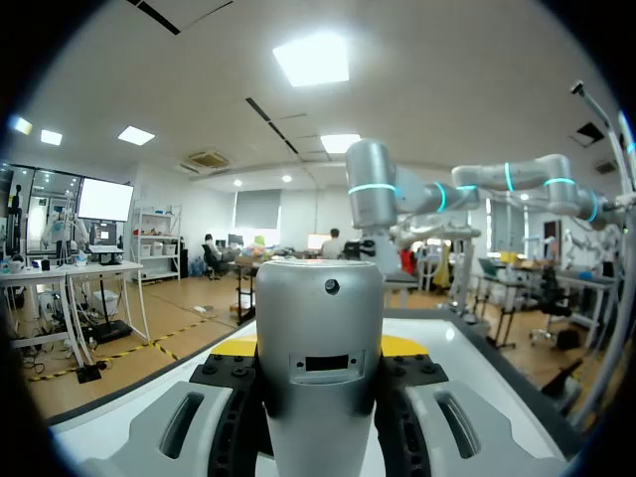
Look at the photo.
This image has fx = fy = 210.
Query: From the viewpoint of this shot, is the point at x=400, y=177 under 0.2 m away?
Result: no
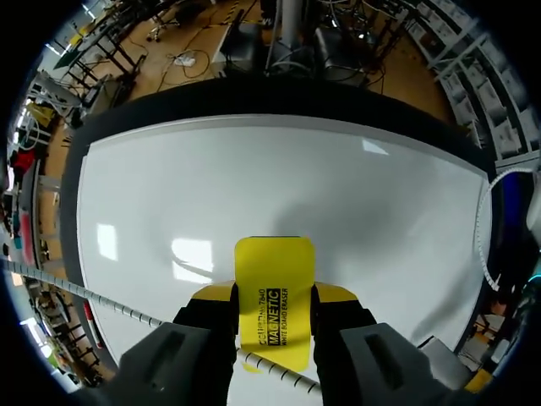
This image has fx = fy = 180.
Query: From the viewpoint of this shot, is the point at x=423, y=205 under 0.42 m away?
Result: yes
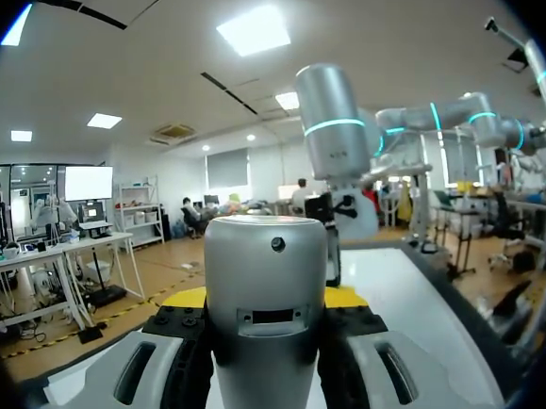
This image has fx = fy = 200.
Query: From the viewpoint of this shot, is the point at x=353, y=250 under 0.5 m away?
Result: no
